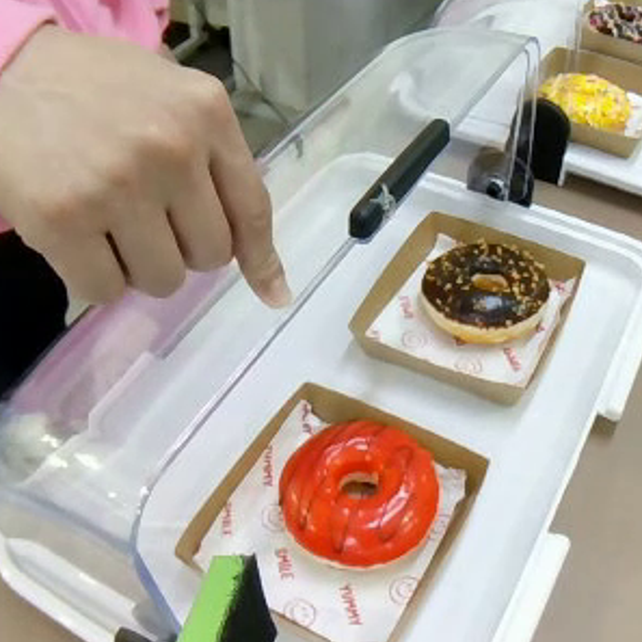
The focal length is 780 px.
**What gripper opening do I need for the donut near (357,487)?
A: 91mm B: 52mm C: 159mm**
A

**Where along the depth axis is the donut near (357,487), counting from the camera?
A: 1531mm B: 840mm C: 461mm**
C

